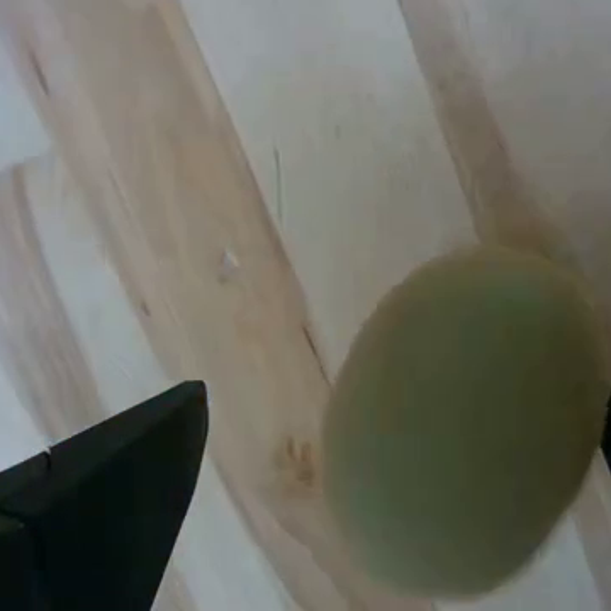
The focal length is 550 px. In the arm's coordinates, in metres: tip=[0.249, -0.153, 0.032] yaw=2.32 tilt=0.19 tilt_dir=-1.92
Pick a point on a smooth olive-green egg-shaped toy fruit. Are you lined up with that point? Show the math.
Smooth olive-green egg-shaped toy fruit: at (465, 416)
Spot straight below the gripper: (405, 406)
Gap right in the picture ≈ 0.011 m
Gap up in the picture ≈ 0.003 m
Picture right, in the arm's axes = (cos(yaw), sin(yaw)) = (cos(2.32), sin(2.32)) = (-0.681, 0.732)
Picture up, in the arm's axes = (-sin(yaw), cos(yaw)) = (-0.732, -0.681)
Move = gap right × picture right + gap up × picture up = 0.011 × (-0.681, 0.732) + 0.003 × (-0.732, -0.681) = (-0.010, 0.006) m
New position = tip + move = (0.249, -0.153) + (-0.010, 0.006) = (0.239, -0.147) m
Distance to move = √((-0.010)² + 0.006²) = 0.012 m
Lined up (within 0.02 m)? 0.012 < 0.02, so yes
